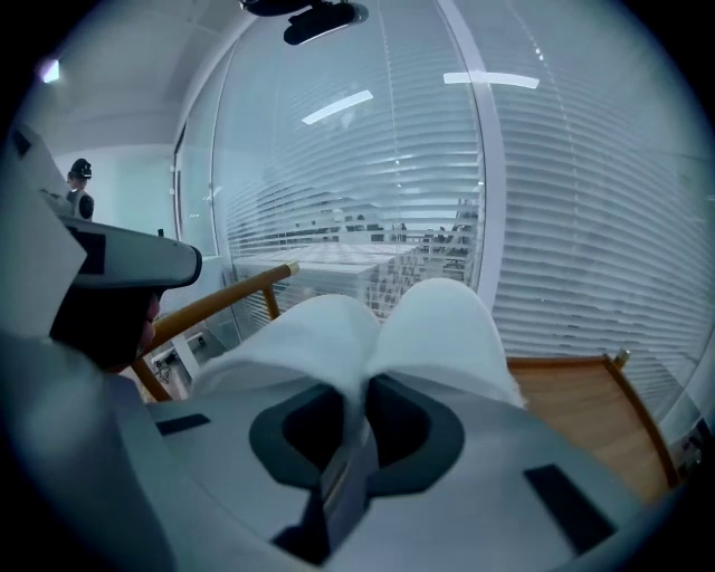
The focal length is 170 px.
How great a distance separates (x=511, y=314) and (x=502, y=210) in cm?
18.6

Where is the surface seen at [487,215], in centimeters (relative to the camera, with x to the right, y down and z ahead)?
(20.2, -11.5, 22.2)

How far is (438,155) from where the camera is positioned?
24.4 centimetres

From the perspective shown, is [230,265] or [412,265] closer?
[412,265]

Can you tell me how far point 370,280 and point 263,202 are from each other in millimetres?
444

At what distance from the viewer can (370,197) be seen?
330mm

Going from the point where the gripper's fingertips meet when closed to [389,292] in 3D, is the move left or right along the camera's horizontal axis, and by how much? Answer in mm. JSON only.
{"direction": "right", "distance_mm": 68}

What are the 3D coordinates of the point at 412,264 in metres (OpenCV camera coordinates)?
(0.102, -0.045, 0.329)

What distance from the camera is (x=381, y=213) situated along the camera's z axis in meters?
0.330

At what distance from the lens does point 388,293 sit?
373 millimetres

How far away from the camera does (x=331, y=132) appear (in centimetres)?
31.6

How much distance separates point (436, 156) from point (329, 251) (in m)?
0.314

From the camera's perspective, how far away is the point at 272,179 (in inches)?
17.03

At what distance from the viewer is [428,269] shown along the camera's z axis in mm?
316

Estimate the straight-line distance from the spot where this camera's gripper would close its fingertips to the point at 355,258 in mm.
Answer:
305

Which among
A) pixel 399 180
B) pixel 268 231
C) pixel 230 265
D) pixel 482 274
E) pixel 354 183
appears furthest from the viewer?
pixel 230 265

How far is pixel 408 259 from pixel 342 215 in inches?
7.18

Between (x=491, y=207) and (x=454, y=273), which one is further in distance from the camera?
(x=454, y=273)

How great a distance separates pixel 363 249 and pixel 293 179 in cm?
28.9

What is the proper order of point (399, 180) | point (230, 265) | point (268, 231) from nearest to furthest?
point (399, 180) → point (268, 231) → point (230, 265)

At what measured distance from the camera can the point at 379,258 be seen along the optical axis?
0.360 meters

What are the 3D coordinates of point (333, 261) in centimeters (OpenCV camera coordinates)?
(-7.2, -6.2, 42.0)

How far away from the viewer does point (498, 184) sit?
0.199 meters

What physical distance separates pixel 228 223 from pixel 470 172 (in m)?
0.873

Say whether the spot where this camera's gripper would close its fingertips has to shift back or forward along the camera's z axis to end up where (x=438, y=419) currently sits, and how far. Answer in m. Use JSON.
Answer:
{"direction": "back", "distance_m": 0.060}

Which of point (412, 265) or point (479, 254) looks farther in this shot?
point (412, 265)

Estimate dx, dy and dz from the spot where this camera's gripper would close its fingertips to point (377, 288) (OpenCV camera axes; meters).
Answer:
(0.041, -0.048, 0.276)
